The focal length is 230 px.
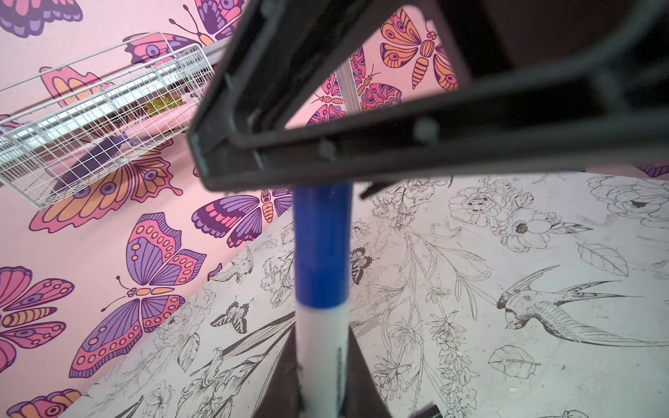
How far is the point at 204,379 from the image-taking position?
0.393 m

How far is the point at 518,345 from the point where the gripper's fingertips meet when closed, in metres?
0.323

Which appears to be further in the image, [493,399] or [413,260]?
[413,260]

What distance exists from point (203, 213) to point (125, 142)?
0.865 feet

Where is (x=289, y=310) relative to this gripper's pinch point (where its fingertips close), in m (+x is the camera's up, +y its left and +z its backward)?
(-0.133, 0.058, -0.340)

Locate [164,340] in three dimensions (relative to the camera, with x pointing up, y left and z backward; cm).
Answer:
(-26.4, 32.4, -48.7)

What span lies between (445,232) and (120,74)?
0.636 m

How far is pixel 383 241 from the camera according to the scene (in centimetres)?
47.4

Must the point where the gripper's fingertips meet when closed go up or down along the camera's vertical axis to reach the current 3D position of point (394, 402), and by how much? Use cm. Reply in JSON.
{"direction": "down", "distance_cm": 17.5}

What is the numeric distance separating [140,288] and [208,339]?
0.192 meters

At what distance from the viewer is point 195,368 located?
1.360 feet

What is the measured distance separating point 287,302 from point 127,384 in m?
0.329

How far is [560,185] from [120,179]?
814 millimetres

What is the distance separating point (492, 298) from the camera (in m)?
0.330

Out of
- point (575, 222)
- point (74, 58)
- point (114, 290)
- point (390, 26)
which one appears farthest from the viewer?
point (390, 26)

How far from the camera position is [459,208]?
1.534 ft

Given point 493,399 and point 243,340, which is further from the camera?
point 243,340

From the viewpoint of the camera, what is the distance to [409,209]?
514 mm

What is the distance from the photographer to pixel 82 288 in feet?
1.456

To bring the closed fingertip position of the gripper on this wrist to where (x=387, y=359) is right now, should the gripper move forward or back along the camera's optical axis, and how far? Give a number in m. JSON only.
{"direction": "forward", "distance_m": 0.227}

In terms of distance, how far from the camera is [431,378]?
29.0 cm

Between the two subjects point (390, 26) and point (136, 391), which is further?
point (390, 26)

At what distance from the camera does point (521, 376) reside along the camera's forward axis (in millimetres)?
263

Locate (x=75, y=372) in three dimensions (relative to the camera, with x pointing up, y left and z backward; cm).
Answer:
(-31.1, 48.1, -46.1)

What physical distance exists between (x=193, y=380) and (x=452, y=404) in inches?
15.45

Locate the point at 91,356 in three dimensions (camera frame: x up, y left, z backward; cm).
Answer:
(-28.6, 46.1, -47.1)

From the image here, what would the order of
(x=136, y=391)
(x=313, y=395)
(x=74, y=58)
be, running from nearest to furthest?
(x=313, y=395), (x=74, y=58), (x=136, y=391)
